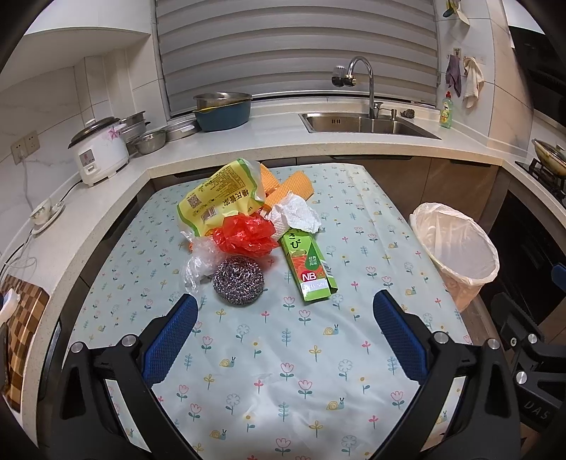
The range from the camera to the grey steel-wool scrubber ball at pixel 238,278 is 0.286 metres.
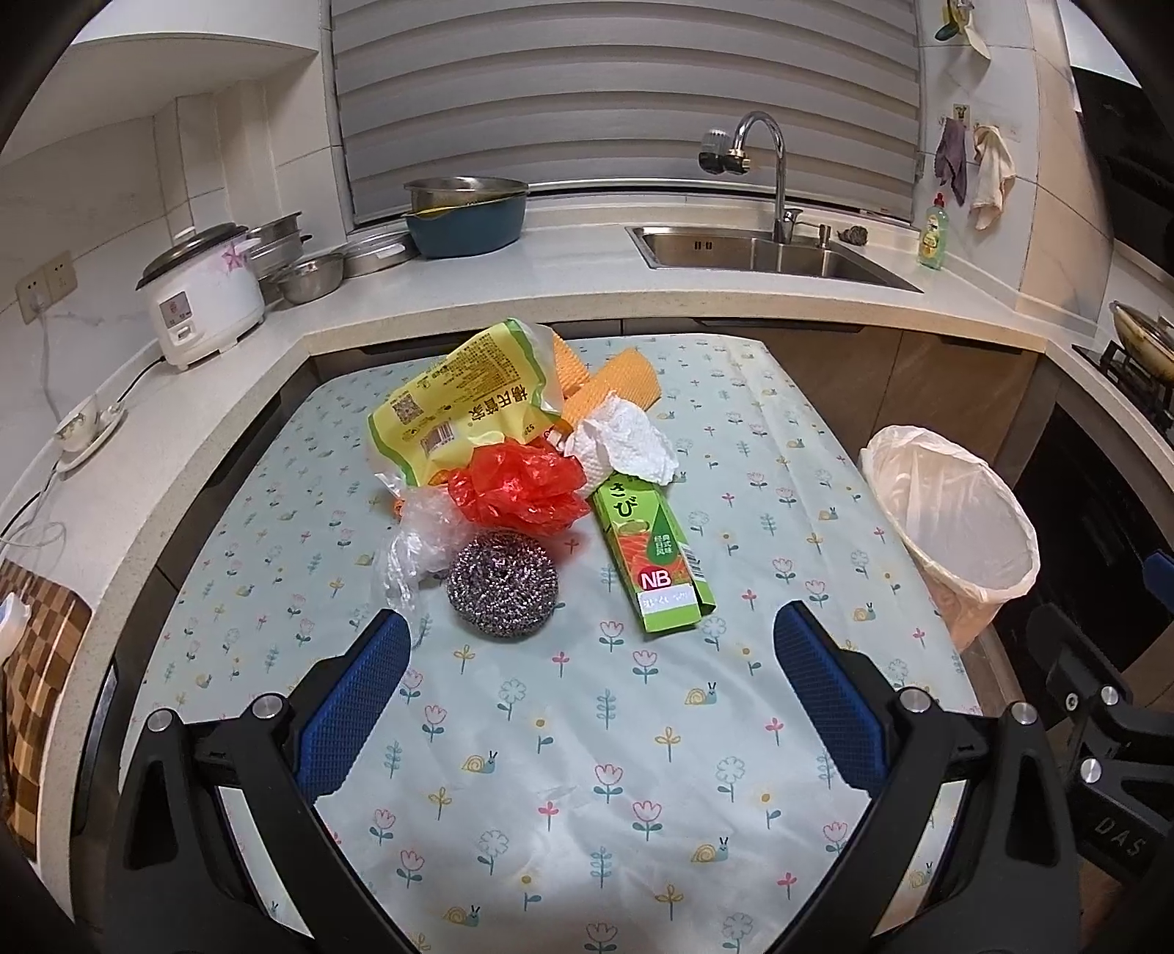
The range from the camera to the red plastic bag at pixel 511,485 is 0.269 metres.
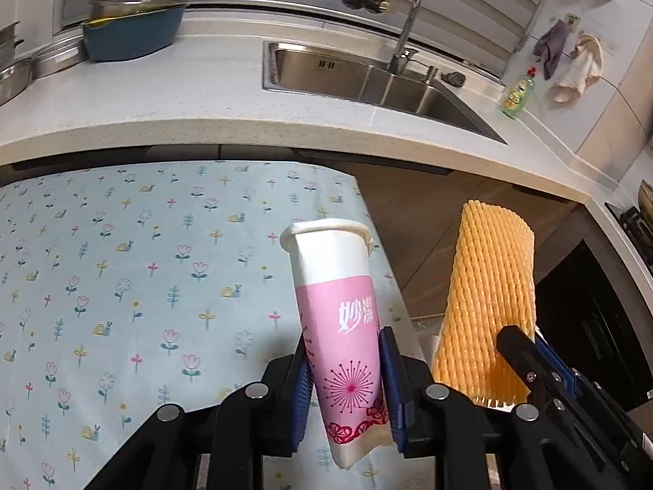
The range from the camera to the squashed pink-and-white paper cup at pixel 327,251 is 0.098 metres.
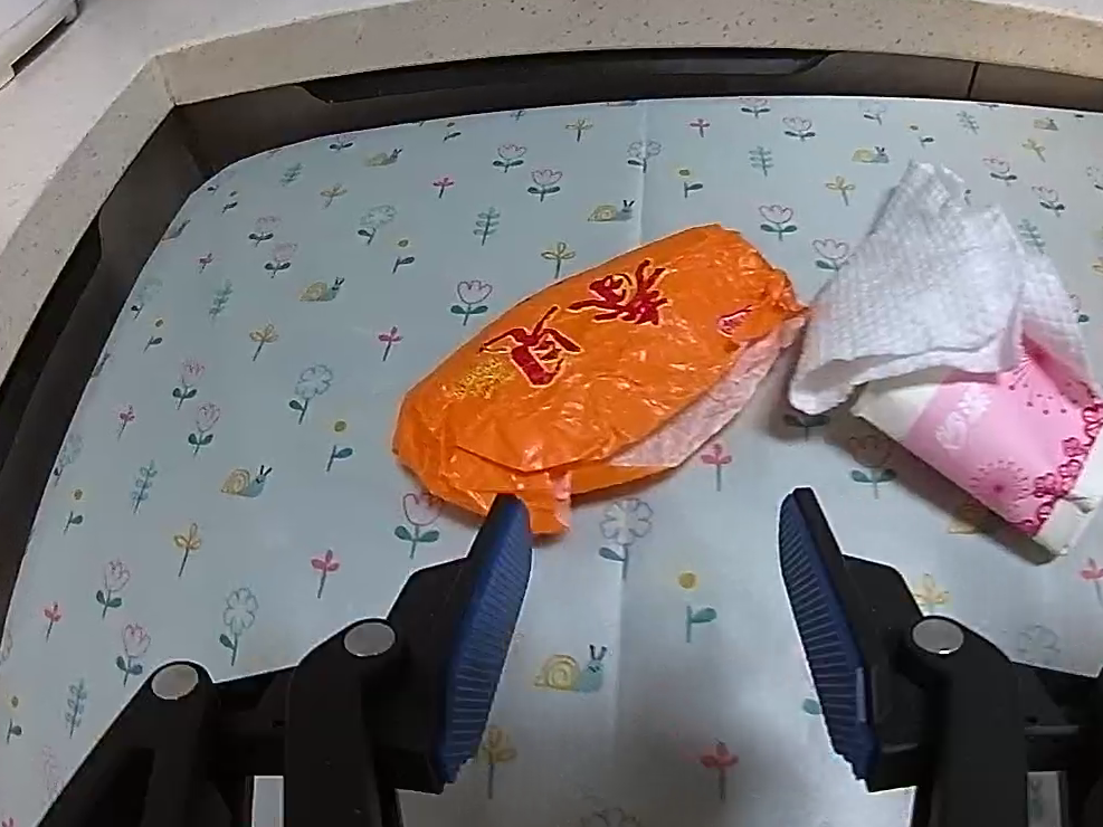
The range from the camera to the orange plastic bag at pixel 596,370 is 0.208 metres.
